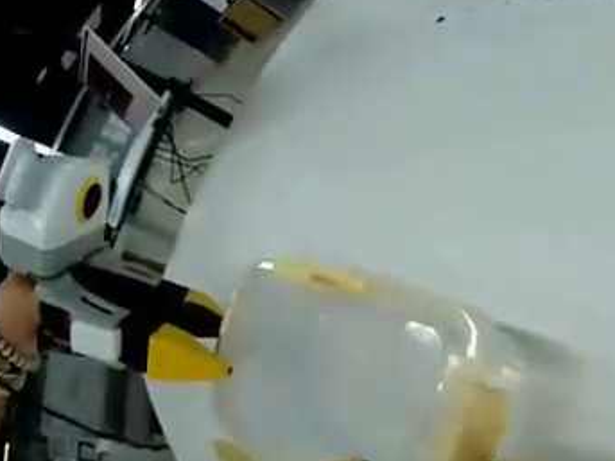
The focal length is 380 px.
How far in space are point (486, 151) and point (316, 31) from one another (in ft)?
1.75

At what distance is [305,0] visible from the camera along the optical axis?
175.84 inches

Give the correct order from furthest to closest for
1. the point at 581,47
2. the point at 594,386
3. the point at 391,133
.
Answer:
1. the point at 391,133
2. the point at 581,47
3. the point at 594,386

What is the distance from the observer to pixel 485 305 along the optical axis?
181mm

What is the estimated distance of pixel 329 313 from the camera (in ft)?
0.77

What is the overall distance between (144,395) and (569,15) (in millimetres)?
1928

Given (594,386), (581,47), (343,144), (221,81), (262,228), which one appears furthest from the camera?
(221,81)

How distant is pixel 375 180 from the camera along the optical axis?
30.0cm

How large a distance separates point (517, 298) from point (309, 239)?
0.665 ft

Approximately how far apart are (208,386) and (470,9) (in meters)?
0.49

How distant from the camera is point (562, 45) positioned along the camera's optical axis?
20.9 centimetres

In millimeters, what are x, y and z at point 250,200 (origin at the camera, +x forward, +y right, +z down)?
(492, -76, -40)

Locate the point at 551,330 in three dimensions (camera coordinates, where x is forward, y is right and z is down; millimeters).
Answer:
(147, 113, 45)

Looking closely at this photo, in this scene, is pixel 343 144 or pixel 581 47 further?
pixel 343 144

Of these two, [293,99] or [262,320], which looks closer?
[262,320]

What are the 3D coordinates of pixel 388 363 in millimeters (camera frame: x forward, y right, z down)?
(196, 43, 73)

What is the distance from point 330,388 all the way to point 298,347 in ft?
0.11

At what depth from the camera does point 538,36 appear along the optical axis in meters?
0.23

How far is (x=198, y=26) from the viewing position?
202.62 inches

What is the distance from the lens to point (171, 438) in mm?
464

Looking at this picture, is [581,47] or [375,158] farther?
[375,158]

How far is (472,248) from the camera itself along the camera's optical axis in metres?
0.20

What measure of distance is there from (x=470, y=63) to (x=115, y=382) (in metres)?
1.96
